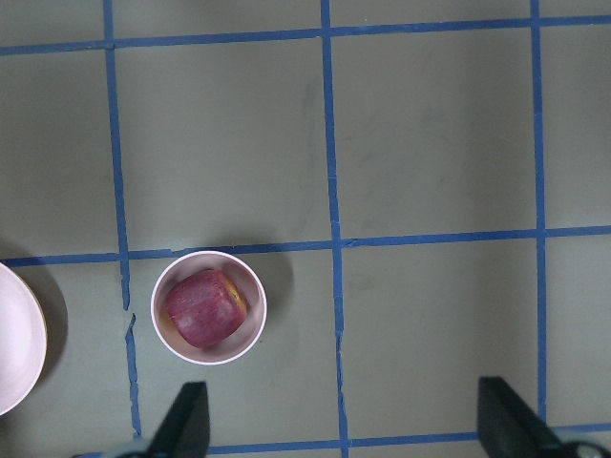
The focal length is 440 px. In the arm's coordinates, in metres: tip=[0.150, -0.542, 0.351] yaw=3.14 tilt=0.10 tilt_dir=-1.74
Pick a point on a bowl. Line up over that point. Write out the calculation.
Bowl: pixel (232, 347)
Where the gripper would land: (316, 279)
Gap right in the picture ≈ -0.093 m
Gap up in the picture ≈ -0.068 m
Picture right, in the arm's axes = (cos(yaw), sin(yaw)) = (cos(3.14), sin(3.14)) = (-1.000, 0.002)
Picture up, in the arm's axes = (-sin(yaw), cos(yaw)) = (-0.002, -1.000)
Move = gap right · picture right + gap up · picture up = -0.093 · (-1.000, 0.002) + (-0.068) · (-0.002, -1.000) = (0.093, 0.068) m
Target = tip + move = (0.150, -0.542) + (0.093, 0.068) = (0.243, -0.474) m
Length of the move = √(0.093² + 0.068²) = 0.115 m
Lined up before the move (within 0.02 m)? 0.115 ≥ 0.02, so no
